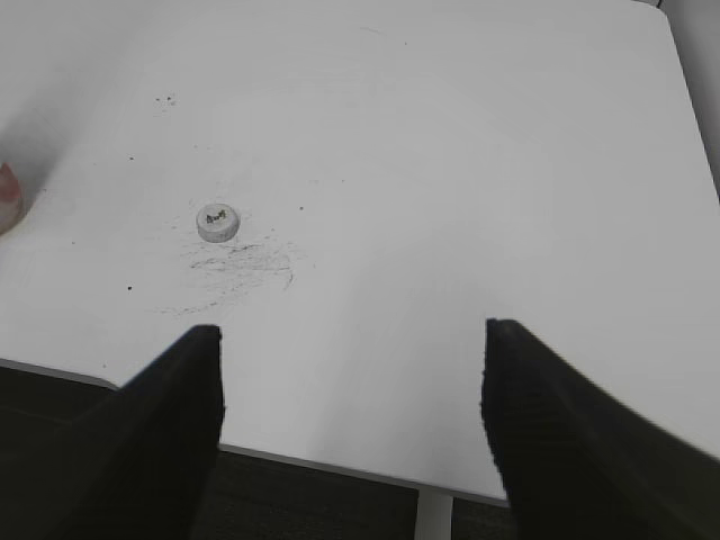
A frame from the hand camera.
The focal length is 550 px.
What's the depth of point (245, 286) in this frame?
a: 143.6 inches b: 15.8 inches c: 33.0 inches d: 68.9 inches
Answer:
b
What's the depth of point (599, 384) in this frame?
a: 7.8 inches b: 15.0 inches c: 4.0 inches d: 28.9 inches
Answer:
b
What's the depth of point (505, 473) in this frame?
a: 4.3 inches b: 8.4 inches
Answer:
a
What's the depth of point (374, 124) in this frame?
a: 4.3 inches b: 20.1 inches c: 9.3 inches
Answer:
b
What's the depth of point (570, 281) in this frame?
a: 16.8 inches b: 33.8 inches c: 23.8 inches
Answer:
a
What's the depth of point (83, 244) in this frame?
a: 60.0 inches b: 16.1 inches c: 31.1 inches d: 8.4 inches
Answer:
b
